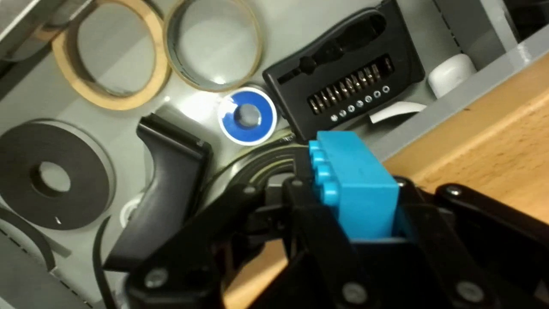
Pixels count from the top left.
Depth check: which is nearer the camera, pixel (357,78) or the blue lego brick? Not visible? Then just say "absent". Going with the blue lego brick.
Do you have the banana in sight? no
Tell me the distance from the viewpoint to pixel (96,210). Pixel (96,210) sits about 312mm away.
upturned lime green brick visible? no
